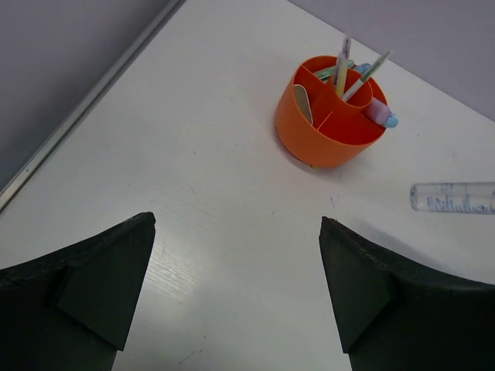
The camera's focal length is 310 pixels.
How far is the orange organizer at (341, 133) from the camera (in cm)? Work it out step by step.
Actual span ≈ 14.3 cm
Edges: (285, 89), (374, 142)
Apparent span = √((374 - 285)² + (142 - 89)²) = 104 px
Depth = focal length × actual span / apparent span = 310 × 14.3 / 104 = 42.6 cm
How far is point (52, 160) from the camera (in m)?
0.38
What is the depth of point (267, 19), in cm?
56.7
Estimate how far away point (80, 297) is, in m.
0.09
